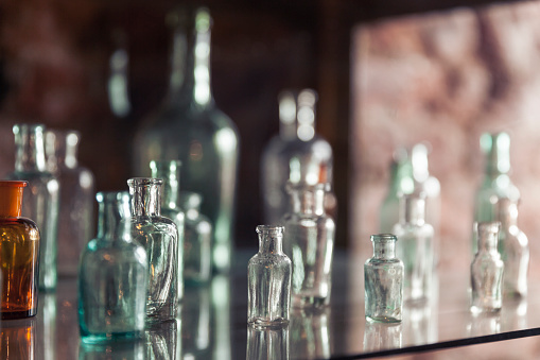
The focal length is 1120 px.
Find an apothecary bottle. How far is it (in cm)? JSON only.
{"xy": [196, 132], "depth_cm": 97.1}
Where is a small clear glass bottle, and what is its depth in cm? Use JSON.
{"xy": [39, 196], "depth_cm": 84.8}
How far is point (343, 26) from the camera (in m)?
1.269
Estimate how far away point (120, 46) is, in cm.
119.5
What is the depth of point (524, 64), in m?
1.122
